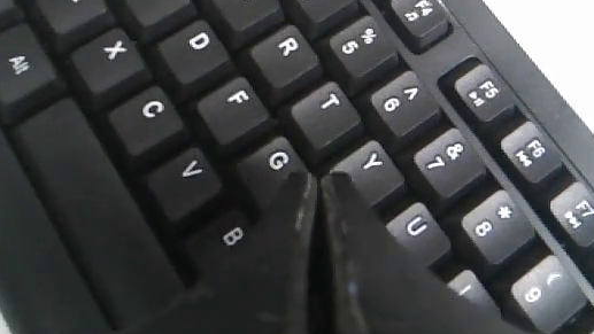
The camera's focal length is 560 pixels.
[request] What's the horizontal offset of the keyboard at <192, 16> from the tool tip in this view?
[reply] 33 millimeters left
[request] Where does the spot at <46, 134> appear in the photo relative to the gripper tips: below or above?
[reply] above
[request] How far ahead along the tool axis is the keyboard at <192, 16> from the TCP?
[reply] 50 millimeters
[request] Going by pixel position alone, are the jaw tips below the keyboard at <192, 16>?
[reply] yes
